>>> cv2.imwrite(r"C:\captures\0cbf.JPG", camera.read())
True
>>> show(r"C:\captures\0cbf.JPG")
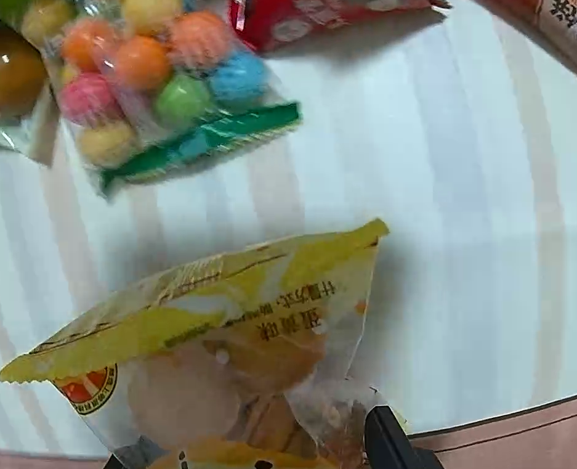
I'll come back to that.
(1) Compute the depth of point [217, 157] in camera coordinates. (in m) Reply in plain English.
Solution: The depth of point [217, 157] is 0.135 metres.
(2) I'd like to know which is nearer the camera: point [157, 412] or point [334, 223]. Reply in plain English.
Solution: Between point [334, 223] and point [157, 412], the nearer to the camera turns out to be point [157, 412].
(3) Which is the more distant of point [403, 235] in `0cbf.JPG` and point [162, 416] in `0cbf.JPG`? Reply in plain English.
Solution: Depth comparison of point [403, 235] in `0cbf.JPG` and point [162, 416] in `0cbf.JPG`: the farther is point [403, 235] in `0cbf.JPG`.
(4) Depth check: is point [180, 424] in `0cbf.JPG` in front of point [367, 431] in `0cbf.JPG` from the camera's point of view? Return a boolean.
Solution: true
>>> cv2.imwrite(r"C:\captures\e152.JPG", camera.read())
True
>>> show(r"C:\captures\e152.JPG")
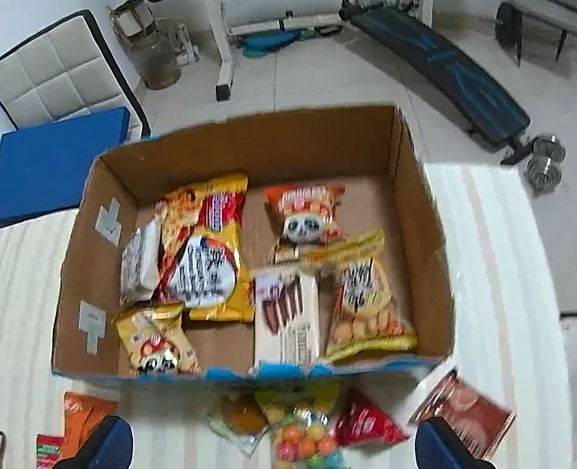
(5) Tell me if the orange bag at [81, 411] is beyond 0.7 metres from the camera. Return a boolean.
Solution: false
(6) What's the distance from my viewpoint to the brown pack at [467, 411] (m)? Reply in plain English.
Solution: The brown pack at [467, 411] appears at a camera distance of 0.296 metres.
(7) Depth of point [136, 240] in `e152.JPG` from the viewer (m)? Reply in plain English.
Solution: The estimated depth of point [136, 240] in `e152.JPG` from the camera is 0.397 metres.
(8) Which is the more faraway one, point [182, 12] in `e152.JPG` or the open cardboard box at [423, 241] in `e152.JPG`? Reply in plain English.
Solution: As for point [182, 12] in `e152.JPG` and the open cardboard box at [423, 241] in `e152.JPG`, the farther away is point [182, 12] in `e152.JPG`.
